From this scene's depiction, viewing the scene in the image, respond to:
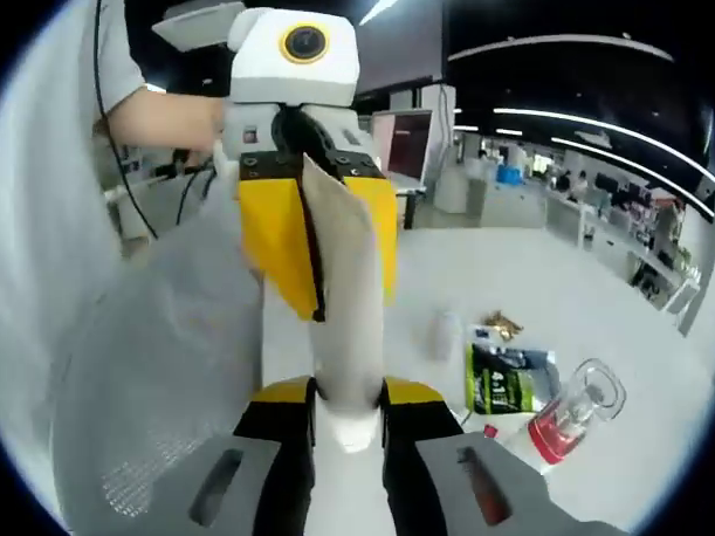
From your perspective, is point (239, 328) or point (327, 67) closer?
point (327, 67)

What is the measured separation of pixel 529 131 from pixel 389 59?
502.4 cm

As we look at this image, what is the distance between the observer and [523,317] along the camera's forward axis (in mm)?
379

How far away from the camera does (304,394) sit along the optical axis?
0.090 metres

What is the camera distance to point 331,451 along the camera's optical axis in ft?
0.615

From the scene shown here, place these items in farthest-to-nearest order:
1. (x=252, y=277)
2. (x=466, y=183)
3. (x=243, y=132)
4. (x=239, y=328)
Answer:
(x=466, y=183)
(x=252, y=277)
(x=239, y=328)
(x=243, y=132)

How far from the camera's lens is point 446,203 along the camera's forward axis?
142.79 inches

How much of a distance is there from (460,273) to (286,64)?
0.514 meters

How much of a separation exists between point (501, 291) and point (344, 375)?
1.576 ft

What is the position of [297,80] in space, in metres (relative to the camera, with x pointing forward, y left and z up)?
(0.110, 0.033, 0.109)

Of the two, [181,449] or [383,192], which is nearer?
[383,192]

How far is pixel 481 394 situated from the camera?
0.799 feet

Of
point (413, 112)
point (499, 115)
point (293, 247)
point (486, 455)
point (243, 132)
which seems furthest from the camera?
point (499, 115)

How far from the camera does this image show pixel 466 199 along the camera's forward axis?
3.437 metres

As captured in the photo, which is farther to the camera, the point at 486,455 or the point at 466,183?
the point at 466,183

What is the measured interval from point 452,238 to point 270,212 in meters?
0.721

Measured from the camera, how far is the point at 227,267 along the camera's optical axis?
14.89 inches

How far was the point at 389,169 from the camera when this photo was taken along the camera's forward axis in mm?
812

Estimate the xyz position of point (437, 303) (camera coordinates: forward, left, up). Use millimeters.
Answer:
(416, -139, -62)

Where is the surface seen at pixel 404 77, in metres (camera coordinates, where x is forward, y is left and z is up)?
(0.518, -0.131, 0.514)

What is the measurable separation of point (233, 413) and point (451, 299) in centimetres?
38.9

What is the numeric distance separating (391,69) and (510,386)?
2.635ft

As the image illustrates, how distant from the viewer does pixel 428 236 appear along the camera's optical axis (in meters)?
0.713
